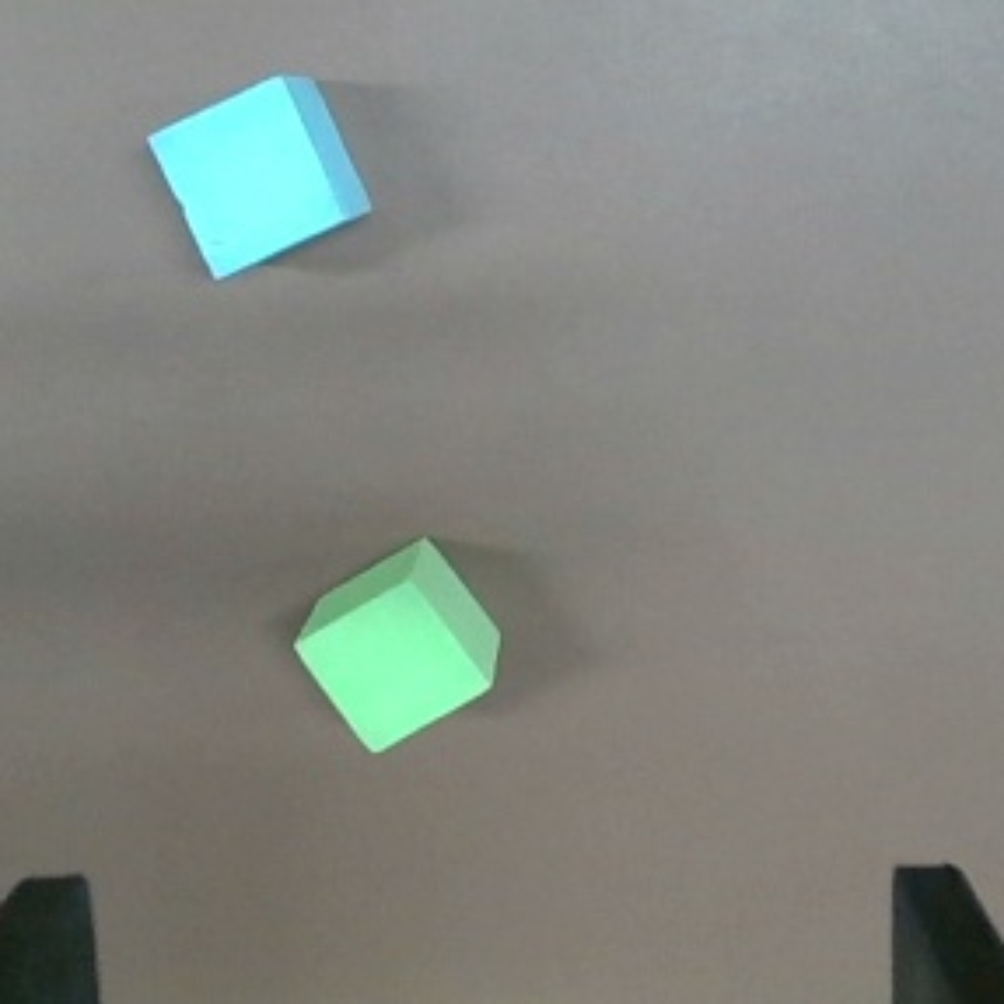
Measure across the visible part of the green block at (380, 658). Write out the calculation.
Actual size ≈ 7.3 cm
Opposite edges: (329, 693), (472, 598)
Size in the image = √((472 − 329)² + (693 − 598)²) = 172 px
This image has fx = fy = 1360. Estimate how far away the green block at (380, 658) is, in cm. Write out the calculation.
Depth = focal length × actual size ÷ size in the image = 1360 × 7.3 ÷ 172 = 57.7 cm
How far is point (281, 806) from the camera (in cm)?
64.4
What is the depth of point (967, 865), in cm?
64.4
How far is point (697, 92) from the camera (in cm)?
57.1
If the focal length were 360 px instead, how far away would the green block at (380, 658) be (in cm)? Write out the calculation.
Depth = focal length × actual size ÷ size in the image = 360 × 7.3 ÷ 172 = 15.3 cm
